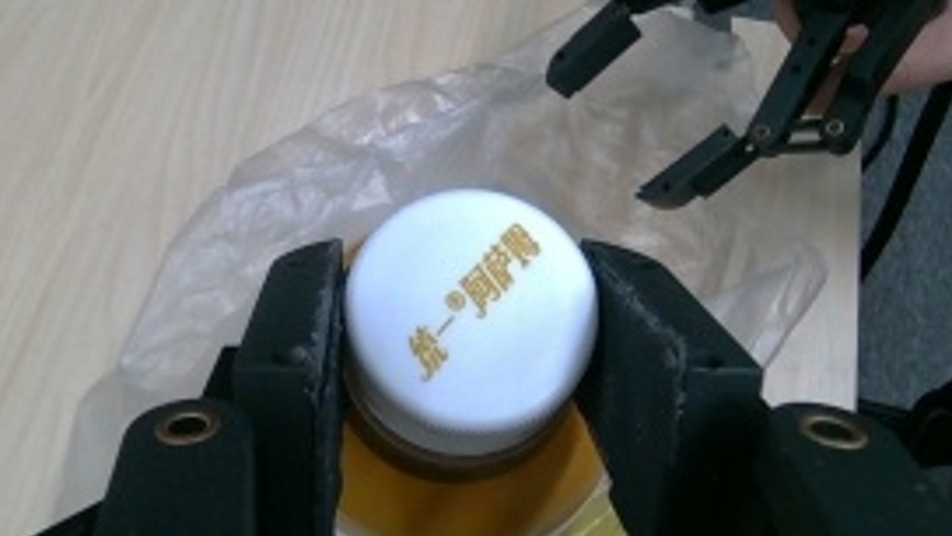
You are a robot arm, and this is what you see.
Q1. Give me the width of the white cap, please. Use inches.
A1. 1.2 inches

